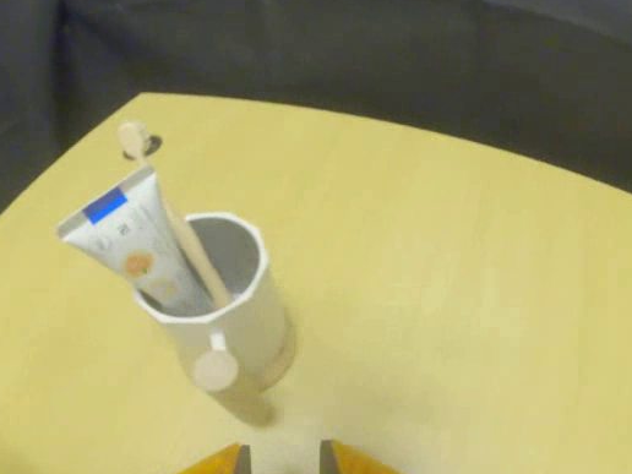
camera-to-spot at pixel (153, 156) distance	20 in
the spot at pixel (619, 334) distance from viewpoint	11 in
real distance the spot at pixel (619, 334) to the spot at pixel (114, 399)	18 in
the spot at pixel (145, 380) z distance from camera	11 in
